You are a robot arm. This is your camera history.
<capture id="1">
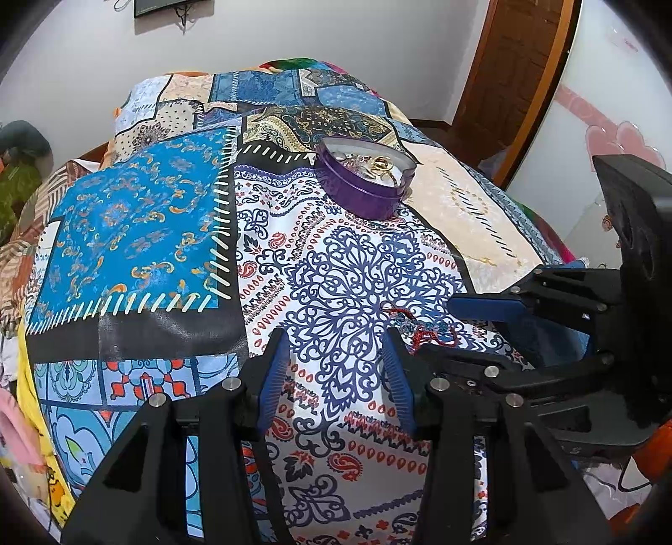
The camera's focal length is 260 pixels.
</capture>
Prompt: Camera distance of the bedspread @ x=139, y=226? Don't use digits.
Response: six inches

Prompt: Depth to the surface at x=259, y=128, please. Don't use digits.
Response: ten inches

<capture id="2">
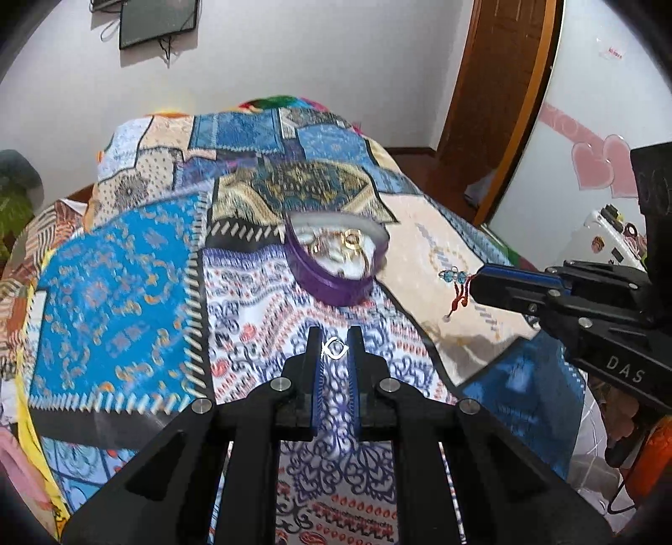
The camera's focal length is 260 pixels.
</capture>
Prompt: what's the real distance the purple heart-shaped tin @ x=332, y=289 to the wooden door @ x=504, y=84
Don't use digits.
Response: seventy-nine inches

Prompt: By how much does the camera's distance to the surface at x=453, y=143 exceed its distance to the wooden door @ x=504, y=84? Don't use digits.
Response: twenty-five inches

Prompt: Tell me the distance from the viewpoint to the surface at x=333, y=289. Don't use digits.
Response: eight inches

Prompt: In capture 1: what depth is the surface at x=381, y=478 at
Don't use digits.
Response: three inches

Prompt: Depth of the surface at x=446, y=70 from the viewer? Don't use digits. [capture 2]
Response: fifty-eight inches

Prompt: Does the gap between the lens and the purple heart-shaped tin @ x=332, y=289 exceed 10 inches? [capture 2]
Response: nope

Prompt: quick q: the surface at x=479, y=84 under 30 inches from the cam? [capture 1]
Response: nope

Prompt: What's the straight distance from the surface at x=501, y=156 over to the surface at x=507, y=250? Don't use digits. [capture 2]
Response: sixty-one inches

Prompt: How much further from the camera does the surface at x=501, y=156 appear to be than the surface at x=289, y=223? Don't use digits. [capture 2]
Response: forty-seven inches

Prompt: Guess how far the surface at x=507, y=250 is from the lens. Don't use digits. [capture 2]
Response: fourteen inches

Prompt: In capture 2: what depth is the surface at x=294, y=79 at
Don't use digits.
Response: forty-six inches

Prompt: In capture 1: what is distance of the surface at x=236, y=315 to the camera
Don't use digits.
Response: six inches

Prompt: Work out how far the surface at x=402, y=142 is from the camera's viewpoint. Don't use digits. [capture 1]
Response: fourteen inches

